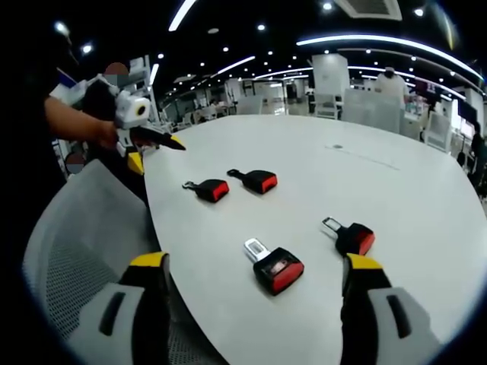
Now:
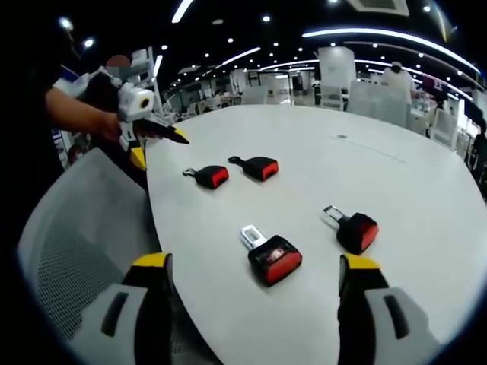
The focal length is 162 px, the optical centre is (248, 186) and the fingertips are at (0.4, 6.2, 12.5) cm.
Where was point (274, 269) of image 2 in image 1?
[279, 280]
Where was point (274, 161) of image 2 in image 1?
[273, 174]
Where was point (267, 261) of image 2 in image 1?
[272, 273]
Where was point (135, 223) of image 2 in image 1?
[136, 235]
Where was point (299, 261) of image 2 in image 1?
[301, 270]
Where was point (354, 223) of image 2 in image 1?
[352, 233]
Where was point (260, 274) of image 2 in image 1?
[266, 284]
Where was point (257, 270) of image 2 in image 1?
[263, 281]
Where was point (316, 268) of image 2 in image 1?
[318, 277]
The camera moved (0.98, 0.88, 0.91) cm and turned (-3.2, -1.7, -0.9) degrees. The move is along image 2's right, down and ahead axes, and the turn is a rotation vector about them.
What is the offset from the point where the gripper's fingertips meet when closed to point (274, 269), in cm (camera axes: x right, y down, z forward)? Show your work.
Match in image 1: (279, 280)
Lens distortion: too large to triangulate
Depth by eye ≈ 14.8 cm
Right of the camera ≈ 2.7 cm
Down from the camera ≈ 8.5 cm
From the fingertips = (right, down, depth) − fingertips = (2.7, 8.5, 14.8) − (0.4, 6.2, 12.5) = (2.3, 2.3, 2.3) cm
If I closed now, would that point be between the fingertips? no
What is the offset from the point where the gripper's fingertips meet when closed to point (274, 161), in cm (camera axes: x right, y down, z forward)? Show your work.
Match in image 1: (273, 174)
Lens distortion: small
Corrected for the turn = (273, 174) rotated by (3.2, 1.7, 0.9) degrees = (278, 165)
Parallax in x = 278 − 274 = 4 px, too small to triangulate
Depth by eye ≈ 32.5 cm
Right of the camera ≈ 5.3 cm
Down from the camera ≈ -5.2 cm
From the fingertips = (right, down, depth) − fingertips = (5.3, -5.2, 32.5) − (0.4, 6.2, 12.5) = (4.9, -11.4, 20.0) cm
If I closed now, would that point be between the fingertips? no
